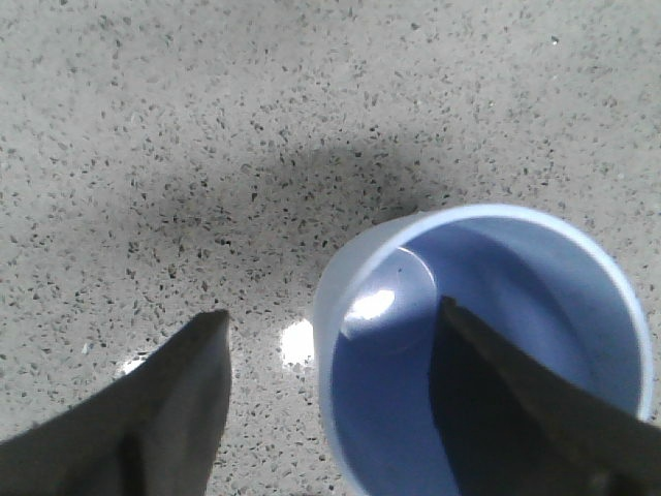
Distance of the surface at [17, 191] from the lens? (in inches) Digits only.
7.8
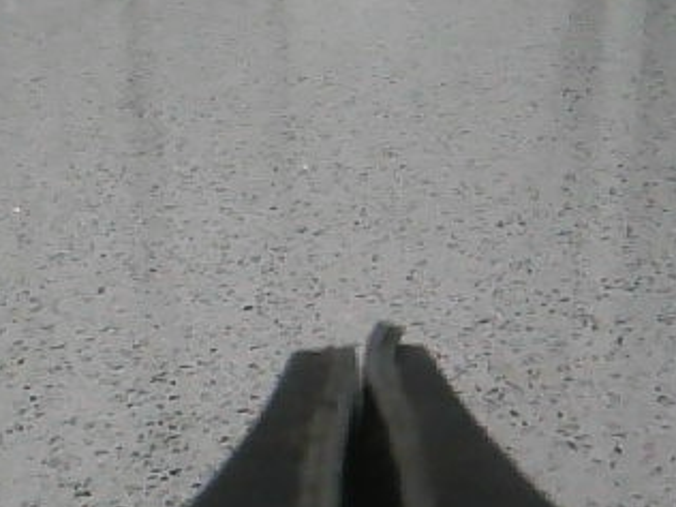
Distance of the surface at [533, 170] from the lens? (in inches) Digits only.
14.8
